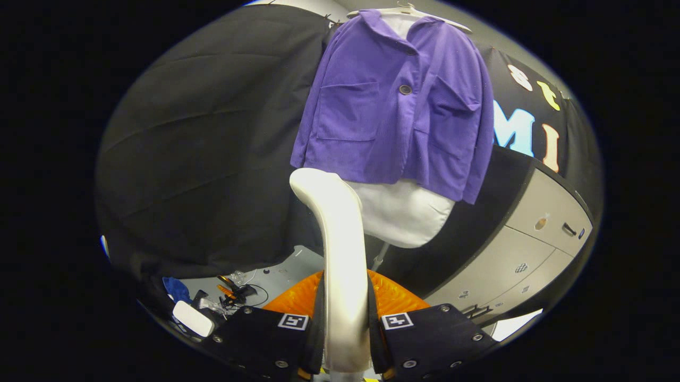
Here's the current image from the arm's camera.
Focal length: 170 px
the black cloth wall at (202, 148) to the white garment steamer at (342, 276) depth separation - 435 mm
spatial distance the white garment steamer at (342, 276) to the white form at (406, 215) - 230 mm
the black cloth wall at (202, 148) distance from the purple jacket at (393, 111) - 777 mm
